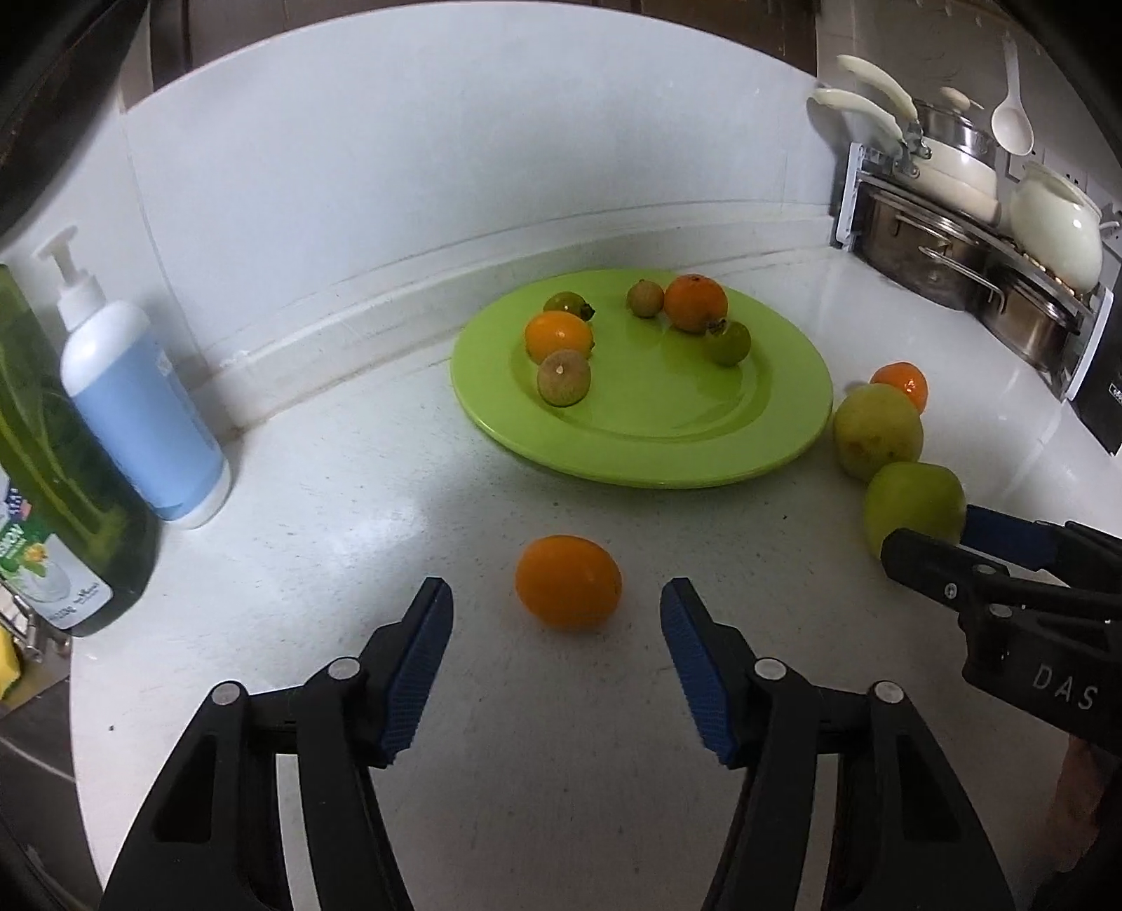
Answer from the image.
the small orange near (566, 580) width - 3.5 cm
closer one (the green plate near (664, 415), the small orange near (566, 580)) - the small orange
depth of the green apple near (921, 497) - 12.0 cm
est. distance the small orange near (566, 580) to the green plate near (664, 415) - 11.4 cm
